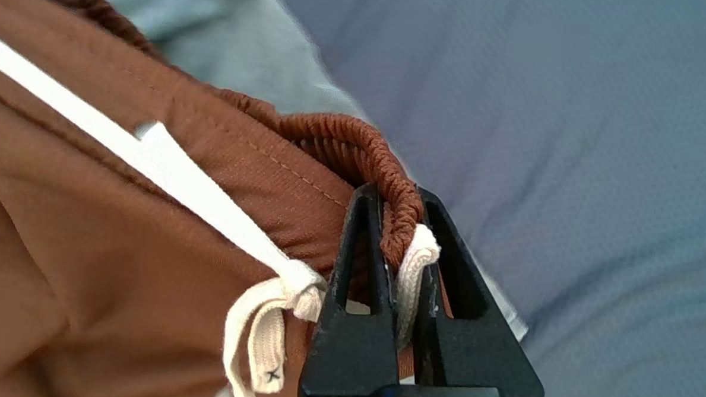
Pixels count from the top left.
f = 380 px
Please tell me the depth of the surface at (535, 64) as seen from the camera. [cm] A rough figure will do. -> 27
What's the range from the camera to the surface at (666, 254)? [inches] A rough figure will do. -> 10
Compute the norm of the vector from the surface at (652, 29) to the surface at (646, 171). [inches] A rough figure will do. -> 4
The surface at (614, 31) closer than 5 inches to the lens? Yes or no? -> No
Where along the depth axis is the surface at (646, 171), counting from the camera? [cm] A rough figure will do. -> 26
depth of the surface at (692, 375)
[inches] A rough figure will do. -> 10
